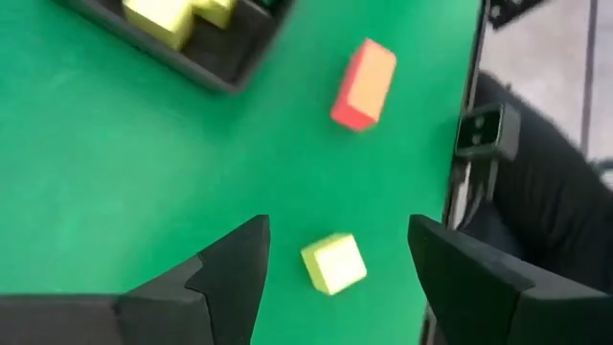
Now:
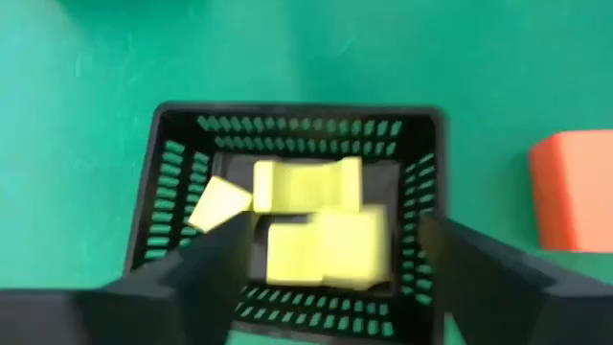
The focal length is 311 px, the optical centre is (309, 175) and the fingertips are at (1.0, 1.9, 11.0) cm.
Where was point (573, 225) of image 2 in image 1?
[349, 95]
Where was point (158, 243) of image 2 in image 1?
out of view
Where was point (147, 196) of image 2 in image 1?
out of view
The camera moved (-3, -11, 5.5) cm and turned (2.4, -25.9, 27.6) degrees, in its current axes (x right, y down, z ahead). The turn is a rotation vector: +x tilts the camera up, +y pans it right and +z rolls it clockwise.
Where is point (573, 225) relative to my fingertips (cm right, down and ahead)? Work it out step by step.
Same point in image 1: (349, 95)
Lens distortion: small
Without the rotation = (349, 95) rotated by (-2.4, 25.9, -27.6) degrees = (456, 51)
Shift in y = 51 − 225 = -174 px
Pixels from centre = 51 − 175 = -124 px
Depth = (focal length × move down − pixels from centre × move ahead) ÷ shift = (311 × (-11) − (-124) × 5.5) ÷ (-174) = (-3421 − (-682)) ÷ (-174) = -2739 ÷ (-174) = 15.7 cm
Right of the camera ≈ 13.5 cm
Down from the camera ≈ 2.5 cm
Offset = (right, down, depth) − fingertips = (13.5, 2.5, 15.7) − (1.0, 1.9, 11.0) = (12.5, 0.6, 4.7) cm
Would closing now pinch that exact spot? no
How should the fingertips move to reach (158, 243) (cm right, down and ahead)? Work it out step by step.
Same point in image 1: out of view, so can't triangulate
Depth by eye ≈ 17.4 cm
Right of the camera = (x − centre x) × depth ÷ focal length = (158 − 309) × 17.4 ÷ 311 = -8.4 cm
Down from the camera = (y − centre y) × depth ÷ focal length = (243 − 175) × 17.4 ÷ 311 = 3.8 cm
Offset = (right, down, depth) − fingertips = (-8.4, 3.8, 17.4) − (1.0, 1.9, 11.0) = (-9.4, 1.9, 6.4) cm
Would closing now pinch that exact spot? no
